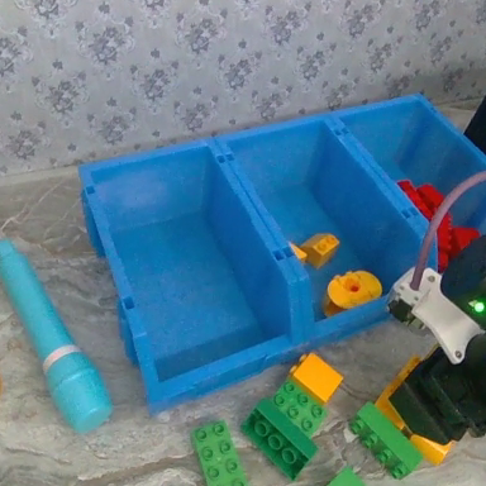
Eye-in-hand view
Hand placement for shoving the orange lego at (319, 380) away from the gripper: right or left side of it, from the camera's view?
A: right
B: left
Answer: B
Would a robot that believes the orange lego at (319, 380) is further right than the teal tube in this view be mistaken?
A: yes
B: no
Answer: B
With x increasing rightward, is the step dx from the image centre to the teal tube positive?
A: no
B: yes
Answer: A
